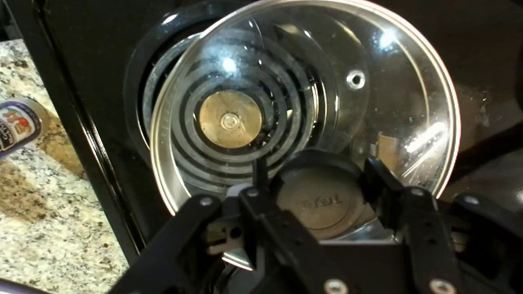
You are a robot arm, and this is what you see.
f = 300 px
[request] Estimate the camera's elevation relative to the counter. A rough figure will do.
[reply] about 31 cm
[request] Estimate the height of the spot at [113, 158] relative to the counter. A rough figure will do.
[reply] about 6 cm
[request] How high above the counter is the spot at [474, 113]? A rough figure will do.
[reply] about 5 cm
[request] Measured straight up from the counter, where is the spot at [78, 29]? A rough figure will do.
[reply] about 6 cm
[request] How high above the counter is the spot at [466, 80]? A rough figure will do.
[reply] about 5 cm
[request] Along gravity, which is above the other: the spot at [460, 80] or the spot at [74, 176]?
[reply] the spot at [460, 80]
